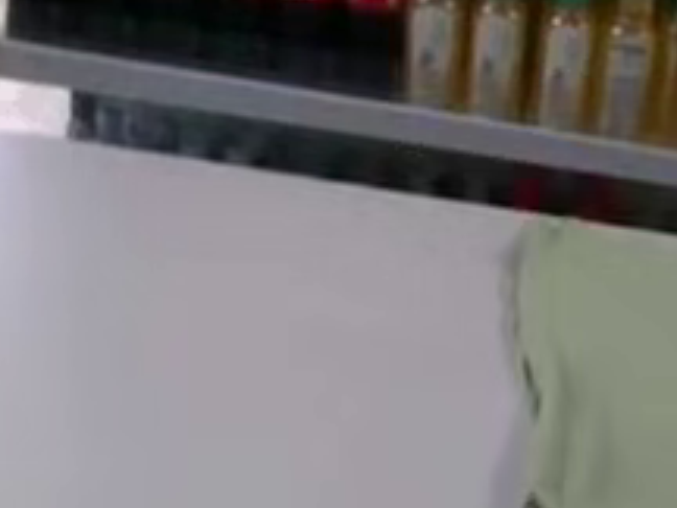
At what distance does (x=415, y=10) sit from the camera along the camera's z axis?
3.824 feet

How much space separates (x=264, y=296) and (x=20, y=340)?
109 millimetres

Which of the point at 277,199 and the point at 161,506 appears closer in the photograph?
the point at 161,506

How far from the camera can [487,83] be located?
1.171 metres

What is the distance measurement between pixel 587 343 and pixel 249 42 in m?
0.816

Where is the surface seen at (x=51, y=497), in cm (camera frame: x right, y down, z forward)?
(-9.1, 8.0, 36.0)

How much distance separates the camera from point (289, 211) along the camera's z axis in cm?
62.6

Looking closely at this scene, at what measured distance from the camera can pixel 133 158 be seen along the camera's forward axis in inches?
26.78

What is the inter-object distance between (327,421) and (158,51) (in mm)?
881

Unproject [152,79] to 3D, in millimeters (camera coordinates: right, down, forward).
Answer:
(-190, -183, 1218)

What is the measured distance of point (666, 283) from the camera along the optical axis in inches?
21.58

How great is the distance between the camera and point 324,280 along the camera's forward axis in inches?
21.11

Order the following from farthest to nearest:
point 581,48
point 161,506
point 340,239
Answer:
point 581,48
point 340,239
point 161,506

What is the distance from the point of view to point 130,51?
1227mm

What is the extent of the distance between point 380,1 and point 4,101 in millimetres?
866

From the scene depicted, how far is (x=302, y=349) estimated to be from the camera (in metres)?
0.466

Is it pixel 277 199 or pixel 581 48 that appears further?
pixel 581 48

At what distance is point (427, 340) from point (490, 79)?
73.5cm

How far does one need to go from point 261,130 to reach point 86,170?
76.9 cm

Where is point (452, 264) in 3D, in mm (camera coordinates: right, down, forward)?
(63, 6, 572)

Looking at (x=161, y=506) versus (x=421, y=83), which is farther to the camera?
(x=421, y=83)

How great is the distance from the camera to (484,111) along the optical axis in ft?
3.871

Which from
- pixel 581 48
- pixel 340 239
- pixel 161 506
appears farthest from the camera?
pixel 581 48
